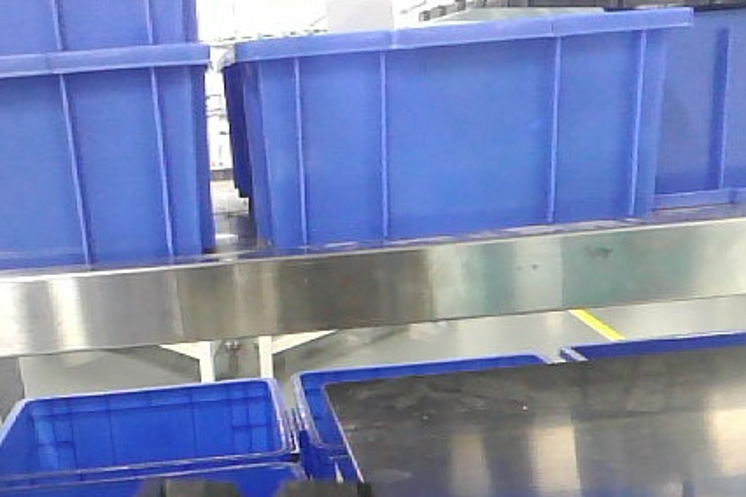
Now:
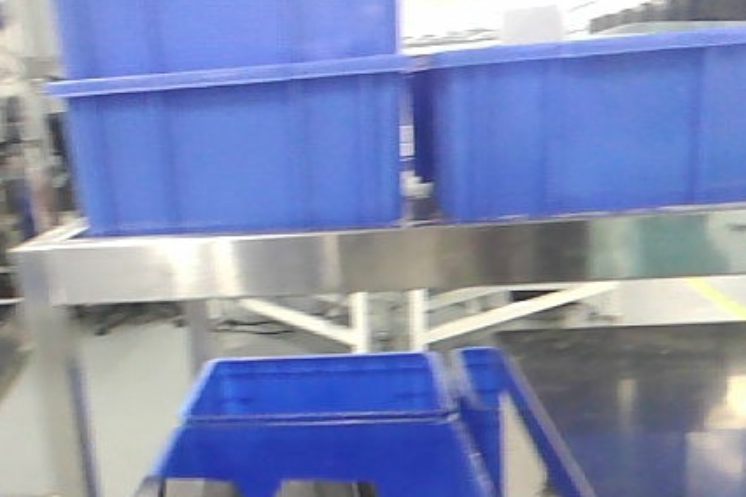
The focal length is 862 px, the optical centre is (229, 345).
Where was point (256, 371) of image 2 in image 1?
[73, 411]
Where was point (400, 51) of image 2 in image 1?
[200, 41]
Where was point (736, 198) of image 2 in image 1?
[592, 216]
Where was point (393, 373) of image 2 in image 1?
[229, 404]
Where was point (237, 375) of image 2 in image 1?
[51, 416]
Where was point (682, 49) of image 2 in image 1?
[526, 40]
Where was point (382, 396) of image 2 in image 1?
[218, 430]
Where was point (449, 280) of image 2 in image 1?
[269, 326]
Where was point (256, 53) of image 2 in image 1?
[7, 38]
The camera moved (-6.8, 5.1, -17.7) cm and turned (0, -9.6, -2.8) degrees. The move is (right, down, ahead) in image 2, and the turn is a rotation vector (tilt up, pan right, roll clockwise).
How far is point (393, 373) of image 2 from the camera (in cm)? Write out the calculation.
In image 1: (229, 404)
Lens distortion: small
With the camera's turn undone = (229, 404) rotated by (0, 9.6, 2.8) degrees = (372, 408)
Disparity in y = 408 - 373 = 35 px
Pixels from centre = 408 - 345 = 63 px
Depth = (focal length * move down - pixels from centre * move ahead) / disparity = (862 * 5.1 - 63 * (-17.7)) / 35 = (4396.2 - (-1115.1)) / 35 = 5511.3 / 35 = 157.5 cm
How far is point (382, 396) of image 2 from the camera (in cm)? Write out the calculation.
In image 1: (218, 430)
Lens distortion: small
With the camera's turn undone = (218, 430) rotated by (0, 9.6, 2.8) degrees = (359, 434)
Disparity in y = 434 - 396 = 38 px
Pixels from centre = 434 - 345 = 89 px
Depth = (focal length * move down - pixels from centre * move ahead) / disparity = (862 * 5.1 - 89 * (-17.7)) / 38 = (4396.2 - (-1575.3)) / 38 = 5971.5 / 38 = 157.1 cm
